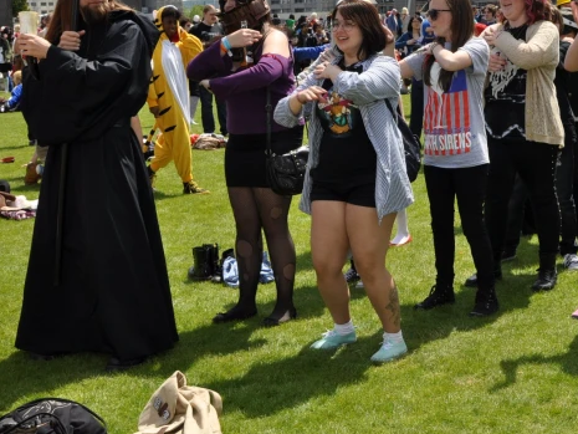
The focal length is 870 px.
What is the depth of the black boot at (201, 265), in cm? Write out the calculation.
Edge pixels: (204, 244), (204, 281)
Physical span: about 28.1 cm
Span in the image = 281 - 244 = 37 px
Depth = focal length * physical span / span in the image = 870 * 28.1 / 37 = 660.7 cm
